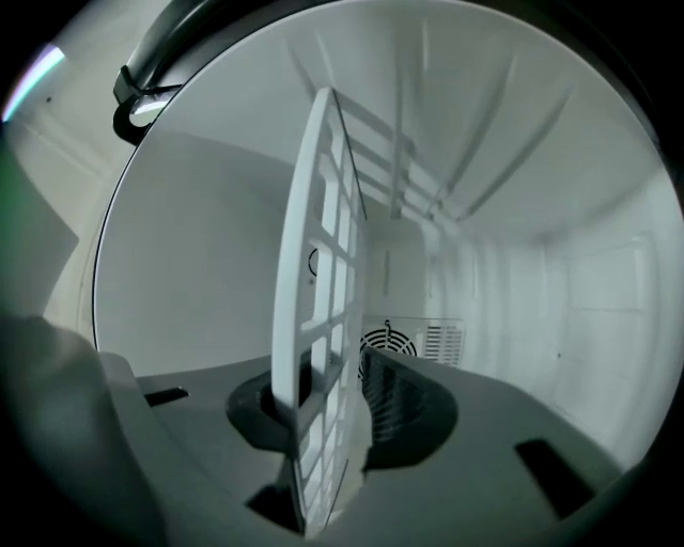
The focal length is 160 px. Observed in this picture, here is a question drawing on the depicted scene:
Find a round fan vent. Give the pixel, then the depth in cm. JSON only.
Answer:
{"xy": [387, 342], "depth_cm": 18.2}

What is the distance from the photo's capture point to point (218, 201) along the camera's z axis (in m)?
0.117

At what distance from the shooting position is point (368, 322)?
0.192 meters

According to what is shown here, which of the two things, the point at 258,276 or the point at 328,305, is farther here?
the point at 258,276

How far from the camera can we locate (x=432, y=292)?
0.182m

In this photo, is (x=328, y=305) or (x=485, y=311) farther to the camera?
(x=485, y=311)

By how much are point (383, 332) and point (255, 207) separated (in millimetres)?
203

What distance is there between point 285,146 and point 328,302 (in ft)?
0.341

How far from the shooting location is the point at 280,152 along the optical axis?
3.66 inches

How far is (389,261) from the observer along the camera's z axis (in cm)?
19.6

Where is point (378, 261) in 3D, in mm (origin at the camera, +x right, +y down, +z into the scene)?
(46, -10, 199)

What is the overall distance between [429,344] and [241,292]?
8.95 inches

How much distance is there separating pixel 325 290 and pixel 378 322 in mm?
131

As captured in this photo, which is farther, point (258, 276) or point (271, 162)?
point (258, 276)

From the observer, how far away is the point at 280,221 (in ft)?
0.608

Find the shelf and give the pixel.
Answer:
(320, 214)

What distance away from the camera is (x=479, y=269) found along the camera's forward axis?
17.3 cm

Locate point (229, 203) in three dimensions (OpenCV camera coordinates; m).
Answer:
(-0.106, -0.061, 0.127)

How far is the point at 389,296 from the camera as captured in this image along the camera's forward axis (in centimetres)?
19.1
